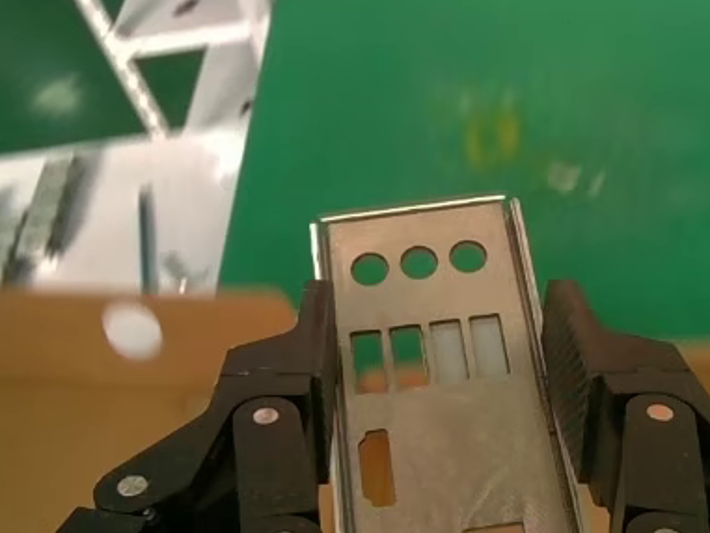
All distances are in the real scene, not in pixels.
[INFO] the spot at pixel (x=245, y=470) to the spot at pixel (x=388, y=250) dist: 3 inches
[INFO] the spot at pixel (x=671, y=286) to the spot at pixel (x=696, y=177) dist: 3 inches
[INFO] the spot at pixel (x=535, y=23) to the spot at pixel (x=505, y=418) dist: 17 inches
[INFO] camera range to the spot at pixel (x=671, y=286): 15 inches
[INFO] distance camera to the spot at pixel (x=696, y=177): 16 inches
